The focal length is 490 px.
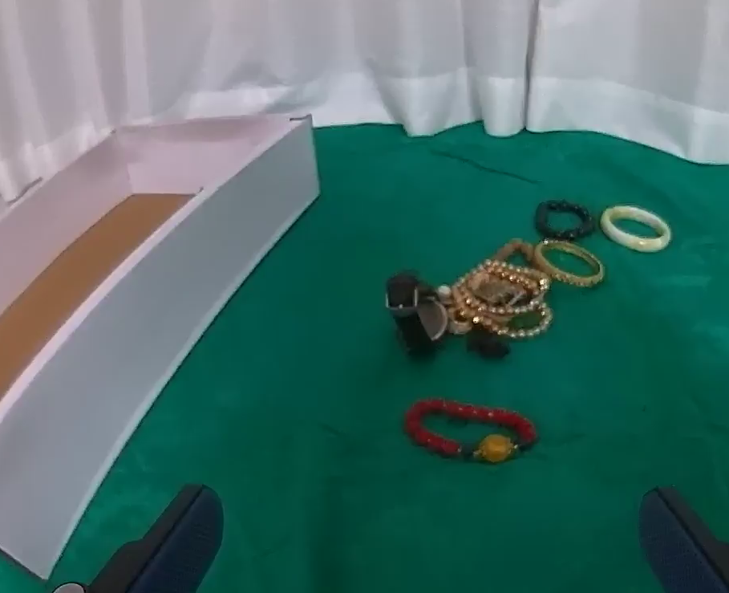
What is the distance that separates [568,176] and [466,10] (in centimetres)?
29.4

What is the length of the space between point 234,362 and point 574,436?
254mm

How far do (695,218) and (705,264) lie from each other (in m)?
0.098

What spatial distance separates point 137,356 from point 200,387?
54 millimetres

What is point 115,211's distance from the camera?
621 millimetres

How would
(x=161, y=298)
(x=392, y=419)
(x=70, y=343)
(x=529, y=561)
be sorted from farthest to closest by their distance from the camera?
(x=161, y=298) → (x=392, y=419) → (x=70, y=343) → (x=529, y=561)

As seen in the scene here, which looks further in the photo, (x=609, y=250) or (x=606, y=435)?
(x=609, y=250)

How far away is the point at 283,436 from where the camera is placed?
12.24 inches

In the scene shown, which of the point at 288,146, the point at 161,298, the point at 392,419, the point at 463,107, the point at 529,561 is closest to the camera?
the point at 529,561

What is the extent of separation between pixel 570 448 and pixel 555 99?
0.587m

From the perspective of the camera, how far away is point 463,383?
13.15 inches

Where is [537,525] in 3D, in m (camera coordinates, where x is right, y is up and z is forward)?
(0.094, -0.126, 0.239)

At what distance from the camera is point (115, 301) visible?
30.1 cm

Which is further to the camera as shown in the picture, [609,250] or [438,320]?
[609,250]

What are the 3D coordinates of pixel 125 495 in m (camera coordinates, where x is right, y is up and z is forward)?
(-0.165, -0.127, 0.285)

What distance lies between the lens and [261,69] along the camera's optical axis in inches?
27.72

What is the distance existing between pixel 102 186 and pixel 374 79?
424 millimetres

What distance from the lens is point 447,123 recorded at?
2.368 feet

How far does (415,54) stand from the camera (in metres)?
0.643

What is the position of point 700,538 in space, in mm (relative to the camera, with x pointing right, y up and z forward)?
(61, -44, 68)

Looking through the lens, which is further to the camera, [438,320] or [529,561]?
[438,320]

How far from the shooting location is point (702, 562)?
0.063 m

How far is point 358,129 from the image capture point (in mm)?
738
